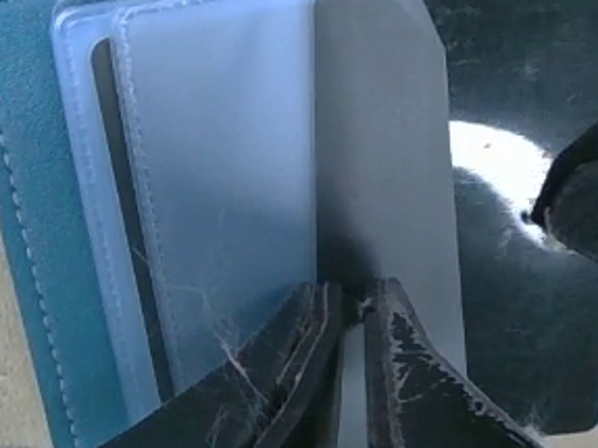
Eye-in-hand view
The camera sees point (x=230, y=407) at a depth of 3.6 inches.
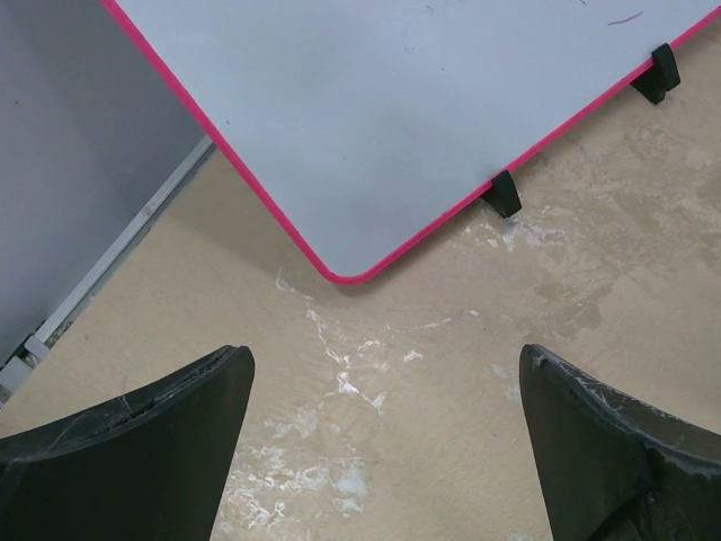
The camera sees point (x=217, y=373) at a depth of 4.9 inches.
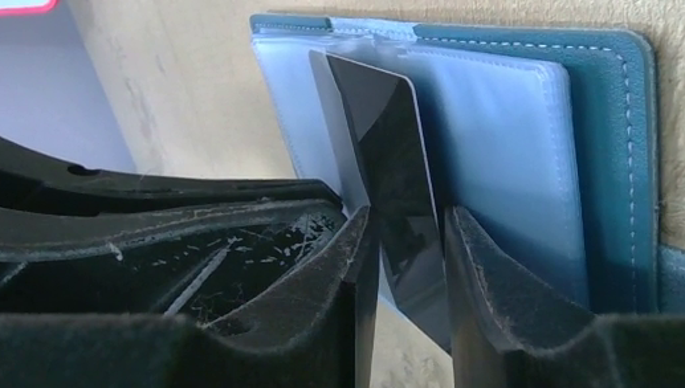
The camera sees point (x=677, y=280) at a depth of 3.9 inches.
